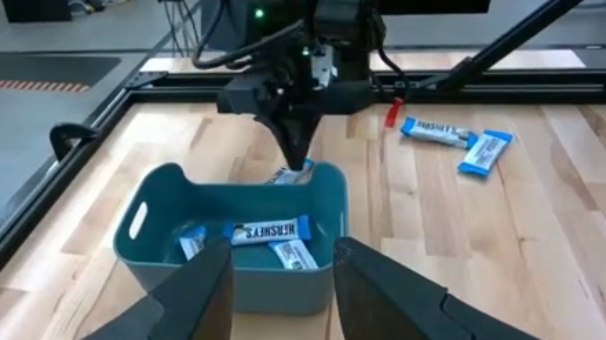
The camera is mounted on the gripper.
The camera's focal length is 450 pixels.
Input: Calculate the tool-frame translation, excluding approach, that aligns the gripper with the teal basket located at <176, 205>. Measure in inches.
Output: It's 3.3 inches to the left and 5.5 inches down.
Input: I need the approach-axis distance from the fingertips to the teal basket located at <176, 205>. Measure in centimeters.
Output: Close to 35.1 centimeters.
